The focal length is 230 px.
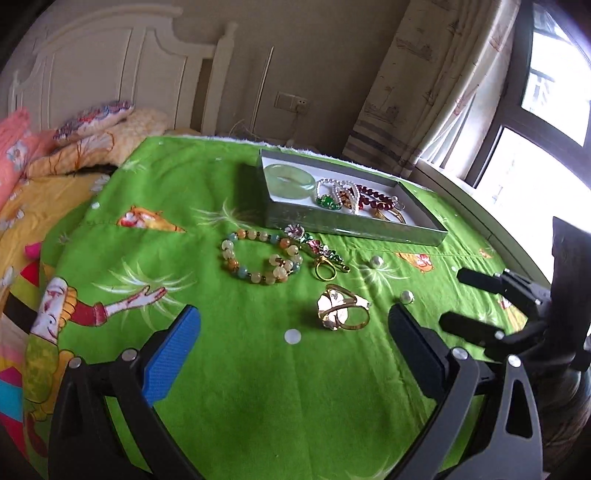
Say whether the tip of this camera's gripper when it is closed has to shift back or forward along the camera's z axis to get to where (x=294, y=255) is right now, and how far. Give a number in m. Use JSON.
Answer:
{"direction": "forward", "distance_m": 0.073}

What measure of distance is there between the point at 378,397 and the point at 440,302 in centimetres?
15.0

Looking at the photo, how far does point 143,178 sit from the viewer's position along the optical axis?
0.24 m

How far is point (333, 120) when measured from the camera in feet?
3.50

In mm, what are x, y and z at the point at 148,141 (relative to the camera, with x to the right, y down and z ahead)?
(-273, -189, 332)

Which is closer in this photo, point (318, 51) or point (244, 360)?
point (244, 360)

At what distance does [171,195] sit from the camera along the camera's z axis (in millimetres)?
231

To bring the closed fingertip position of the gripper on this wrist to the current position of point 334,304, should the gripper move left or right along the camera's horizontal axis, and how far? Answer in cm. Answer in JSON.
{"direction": "right", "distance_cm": 3.0}

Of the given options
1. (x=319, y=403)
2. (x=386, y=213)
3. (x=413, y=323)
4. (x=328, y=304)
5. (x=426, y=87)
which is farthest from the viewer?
(x=426, y=87)

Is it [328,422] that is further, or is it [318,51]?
[318,51]

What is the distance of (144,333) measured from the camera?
4.54 inches

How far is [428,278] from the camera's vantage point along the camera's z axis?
0.25 metres

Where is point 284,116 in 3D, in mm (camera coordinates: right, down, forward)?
(-51, -623, 1000)

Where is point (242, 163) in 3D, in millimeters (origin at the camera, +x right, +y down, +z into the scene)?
(-83, -129, 347)

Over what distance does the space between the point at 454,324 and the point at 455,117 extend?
2.653ft

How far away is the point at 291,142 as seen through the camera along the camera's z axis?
3.134 feet

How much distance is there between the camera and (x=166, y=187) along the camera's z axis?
0.24m

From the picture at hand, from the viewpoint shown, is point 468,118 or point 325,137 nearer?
point 468,118

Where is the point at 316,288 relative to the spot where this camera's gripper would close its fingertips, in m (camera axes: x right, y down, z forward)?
(0.018, 0.004, 0.059)

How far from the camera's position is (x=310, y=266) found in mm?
208

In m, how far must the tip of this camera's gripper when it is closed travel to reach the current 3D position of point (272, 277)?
0.05

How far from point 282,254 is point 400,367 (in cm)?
14.3

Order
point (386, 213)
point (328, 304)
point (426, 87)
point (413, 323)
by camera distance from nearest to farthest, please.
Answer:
point (413, 323) → point (328, 304) → point (386, 213) → point (426, 87)

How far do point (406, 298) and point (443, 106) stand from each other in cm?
71.5

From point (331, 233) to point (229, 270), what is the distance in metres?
0.13

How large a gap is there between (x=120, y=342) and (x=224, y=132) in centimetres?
107.7

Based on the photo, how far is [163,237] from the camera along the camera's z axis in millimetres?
179
